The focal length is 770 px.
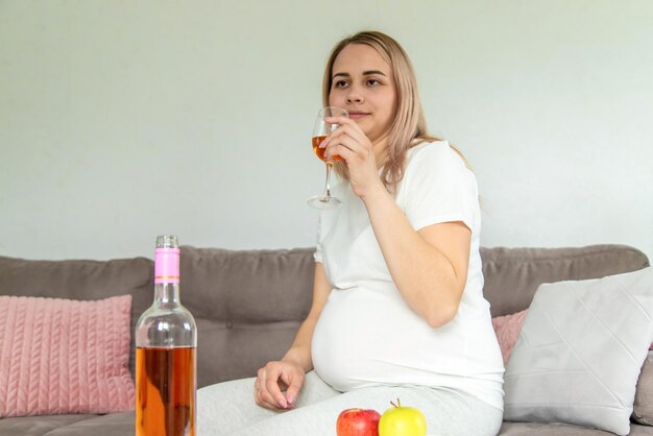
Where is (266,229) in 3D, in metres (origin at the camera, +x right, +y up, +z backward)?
(-0.22, -0.04, -2.75)

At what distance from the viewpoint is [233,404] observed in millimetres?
1551

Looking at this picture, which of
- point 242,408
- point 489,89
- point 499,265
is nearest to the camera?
point 242,408

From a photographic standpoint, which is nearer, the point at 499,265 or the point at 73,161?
the point at 499,265

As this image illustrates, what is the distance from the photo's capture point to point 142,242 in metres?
2.85

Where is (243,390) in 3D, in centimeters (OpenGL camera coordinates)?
(-17, -36, -159)

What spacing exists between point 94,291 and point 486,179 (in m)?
1.34

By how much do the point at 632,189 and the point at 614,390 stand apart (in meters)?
1.06

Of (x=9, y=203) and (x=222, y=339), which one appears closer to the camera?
(x=222, y=339)

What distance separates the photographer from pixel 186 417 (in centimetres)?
87

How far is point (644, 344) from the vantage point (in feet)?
5.36

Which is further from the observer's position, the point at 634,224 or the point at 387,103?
the point at 634,224

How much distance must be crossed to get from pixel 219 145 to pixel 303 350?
1.27m

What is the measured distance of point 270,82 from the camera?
2.79 m

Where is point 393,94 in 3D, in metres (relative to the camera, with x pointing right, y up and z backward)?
(0.16, 0.29, -1.82)

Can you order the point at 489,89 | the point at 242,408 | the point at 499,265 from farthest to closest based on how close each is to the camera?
the point at 489,89
the point at 499,265
the point at 242,408

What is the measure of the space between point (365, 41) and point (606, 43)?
3.53ft

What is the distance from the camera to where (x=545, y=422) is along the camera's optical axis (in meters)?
1.76

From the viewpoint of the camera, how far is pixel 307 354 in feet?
5.70

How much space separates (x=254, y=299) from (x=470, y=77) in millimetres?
1065

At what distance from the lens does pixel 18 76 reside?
301cm

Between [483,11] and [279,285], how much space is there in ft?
3.88

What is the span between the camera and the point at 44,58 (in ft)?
9.84
